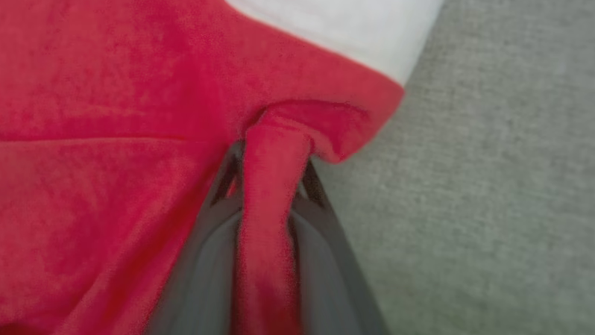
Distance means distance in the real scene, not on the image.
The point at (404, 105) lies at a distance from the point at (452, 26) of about 28 mm.
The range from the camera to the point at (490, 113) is 103 mm.
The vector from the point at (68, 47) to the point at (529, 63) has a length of 135 mm.
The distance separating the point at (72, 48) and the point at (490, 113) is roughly 123 mm.
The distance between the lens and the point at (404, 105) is 105 mm.
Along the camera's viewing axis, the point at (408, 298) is 100 mm out.
